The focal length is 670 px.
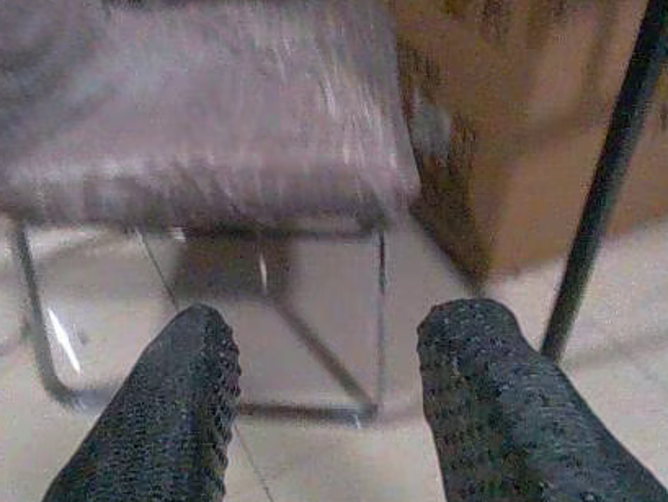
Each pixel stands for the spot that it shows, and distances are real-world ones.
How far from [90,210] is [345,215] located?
0.234 metres

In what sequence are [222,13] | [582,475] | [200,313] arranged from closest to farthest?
[582,475]
[200,313]
[222,13]

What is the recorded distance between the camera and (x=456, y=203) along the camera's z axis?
980mm

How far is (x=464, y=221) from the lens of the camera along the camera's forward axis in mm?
974

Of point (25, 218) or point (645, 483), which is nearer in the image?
point (645, 483)

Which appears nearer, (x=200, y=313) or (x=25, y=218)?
(x=200, y=313)

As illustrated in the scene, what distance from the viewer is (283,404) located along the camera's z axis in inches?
34.13

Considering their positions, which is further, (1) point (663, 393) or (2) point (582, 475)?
(1) point (663, 393)

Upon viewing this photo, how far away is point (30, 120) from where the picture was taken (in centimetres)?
61.9

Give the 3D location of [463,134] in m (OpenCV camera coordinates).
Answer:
(0.169, -0.154, 0.914)

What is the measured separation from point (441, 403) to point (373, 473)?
0.761 metres

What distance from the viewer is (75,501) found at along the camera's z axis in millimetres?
60

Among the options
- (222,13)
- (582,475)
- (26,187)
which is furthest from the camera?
(222,13)

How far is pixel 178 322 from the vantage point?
91 mm

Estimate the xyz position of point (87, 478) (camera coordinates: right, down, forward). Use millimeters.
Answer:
(-24, 22, 62)

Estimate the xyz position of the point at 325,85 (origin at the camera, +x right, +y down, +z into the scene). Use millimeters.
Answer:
(-10, -163, 667)

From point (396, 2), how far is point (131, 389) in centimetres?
95.9

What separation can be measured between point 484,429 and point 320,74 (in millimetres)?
640

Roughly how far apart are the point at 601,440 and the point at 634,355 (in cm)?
95.9

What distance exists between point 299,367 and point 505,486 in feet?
2.790

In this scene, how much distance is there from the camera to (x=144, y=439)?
66 mm

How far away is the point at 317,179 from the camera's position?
579 millimetres

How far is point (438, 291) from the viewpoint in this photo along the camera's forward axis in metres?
0.998
